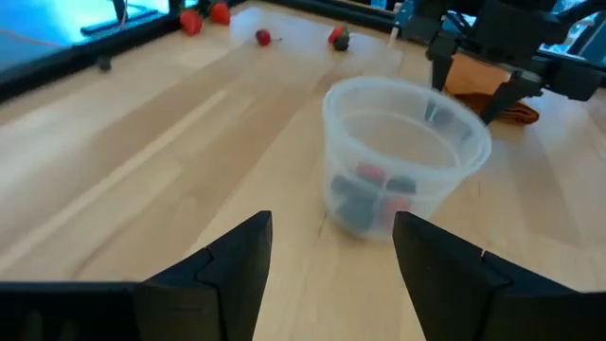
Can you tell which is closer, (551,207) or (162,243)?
(162,243)

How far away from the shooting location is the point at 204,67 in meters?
0.41

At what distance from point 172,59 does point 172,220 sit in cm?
28.5

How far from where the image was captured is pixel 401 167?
0.565ft

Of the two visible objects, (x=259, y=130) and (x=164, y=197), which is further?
(x=259, y=130)

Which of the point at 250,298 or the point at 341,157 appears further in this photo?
the point at 341,157

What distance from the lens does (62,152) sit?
10.20 inches

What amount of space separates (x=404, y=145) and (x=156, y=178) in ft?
0.68

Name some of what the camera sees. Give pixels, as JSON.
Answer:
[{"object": "translucent round plastic cup", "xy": [405, 156]}]

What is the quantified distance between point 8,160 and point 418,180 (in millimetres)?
311

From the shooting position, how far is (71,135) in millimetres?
275

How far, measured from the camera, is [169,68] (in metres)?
0.40

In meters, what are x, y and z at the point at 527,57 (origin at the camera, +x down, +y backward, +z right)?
(-0.103, -0.267, 0.196)

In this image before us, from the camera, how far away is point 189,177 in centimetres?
25.8

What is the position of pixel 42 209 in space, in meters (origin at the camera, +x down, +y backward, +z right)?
(0.025, -0.214, -0.186)

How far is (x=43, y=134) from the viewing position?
10.65 inches

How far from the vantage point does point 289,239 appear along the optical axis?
22.7 cm

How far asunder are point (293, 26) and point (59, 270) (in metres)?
0.55
